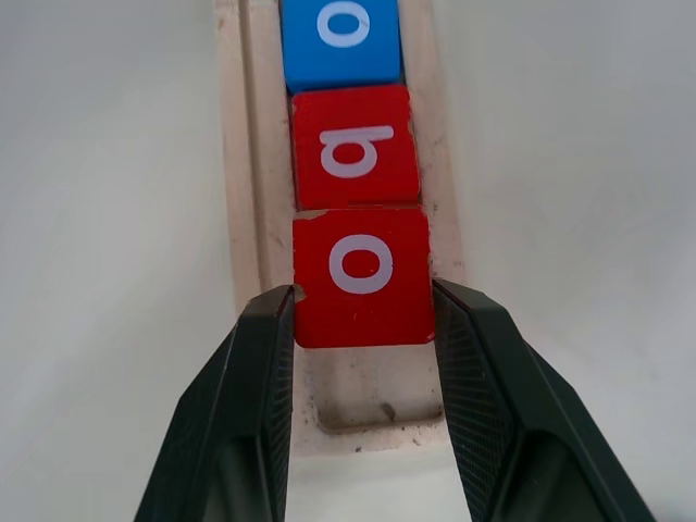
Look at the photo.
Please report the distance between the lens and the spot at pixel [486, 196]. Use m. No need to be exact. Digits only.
0.12
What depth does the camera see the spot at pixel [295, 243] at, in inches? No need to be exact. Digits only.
4
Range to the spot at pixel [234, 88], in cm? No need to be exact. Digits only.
12
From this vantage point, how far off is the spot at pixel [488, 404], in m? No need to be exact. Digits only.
0.06
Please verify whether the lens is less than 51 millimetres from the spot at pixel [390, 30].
nope
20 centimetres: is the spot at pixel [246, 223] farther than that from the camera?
nope
